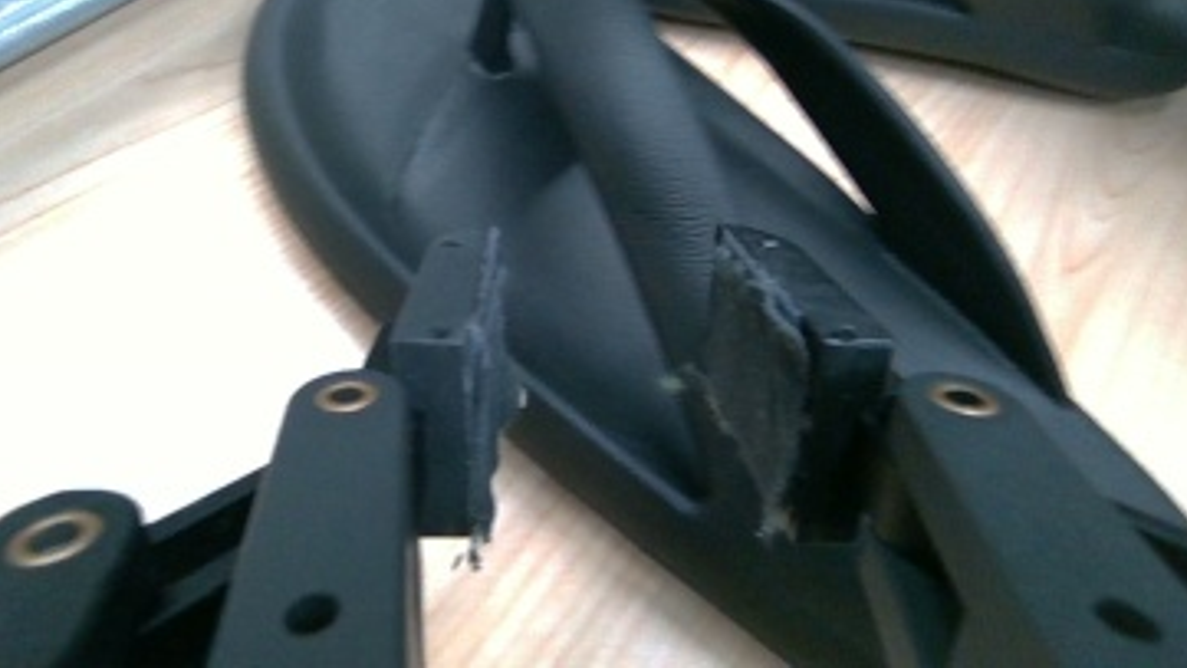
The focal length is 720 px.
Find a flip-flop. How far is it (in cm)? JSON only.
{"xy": [475, 100], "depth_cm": 18.4}
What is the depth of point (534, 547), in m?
0.153
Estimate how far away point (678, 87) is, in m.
0.139
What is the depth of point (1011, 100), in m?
0.262
